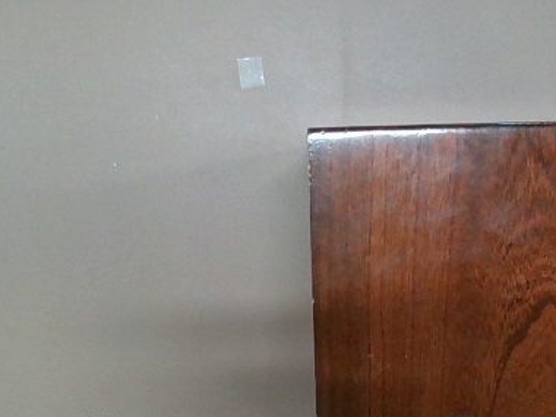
Does the mahogany box at (502, 340) appear deeper in the image than the spot at (171, 268)? True or false? Answer: False.
Does the spot at (407, 220) appear deeper in the image than the spot at (449, 79)? True or false? Answer: False.
At what distance from the camera does the spot at (31, 296) appear, in inches? Roughly is fine. Say it as you would aloud. Answer: Twenty-four inches.
The spot at (193, 363) — depth, in inches? Roughly is fine. Say it as you would aloud. Answer: Twenty-three inches.
